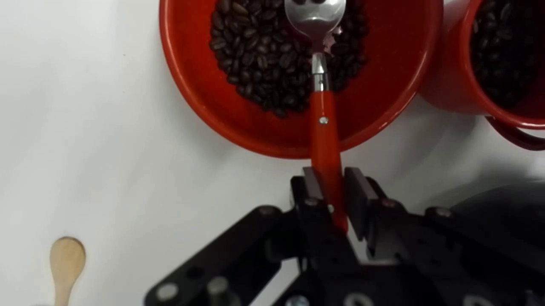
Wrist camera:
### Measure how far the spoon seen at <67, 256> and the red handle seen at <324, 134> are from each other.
Roughly 24.4 centimetres.

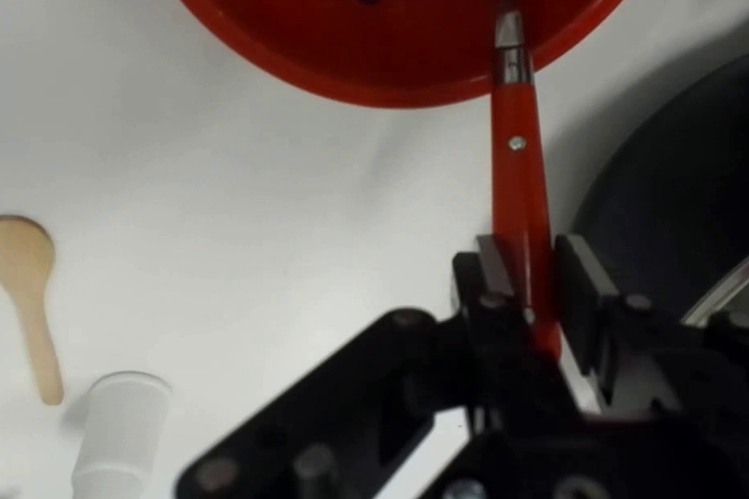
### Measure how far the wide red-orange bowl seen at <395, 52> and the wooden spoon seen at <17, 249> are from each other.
Roughly 19.0 centimetres.

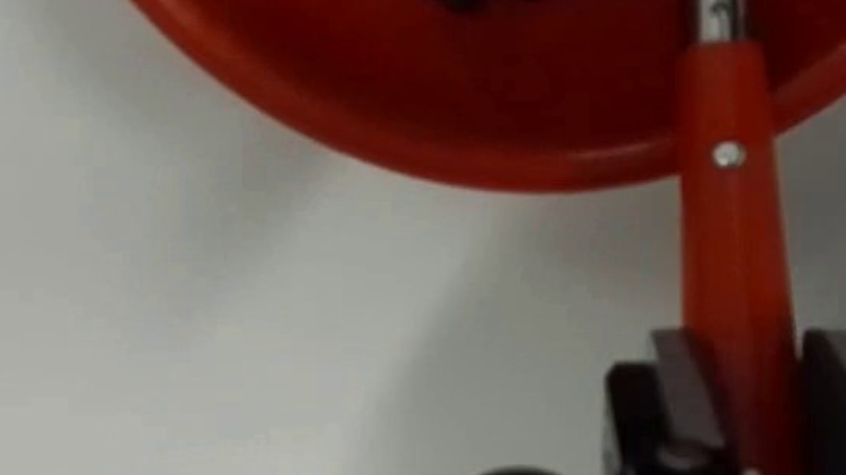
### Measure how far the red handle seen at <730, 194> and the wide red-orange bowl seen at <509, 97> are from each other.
Roughly 5.3 centimetres.

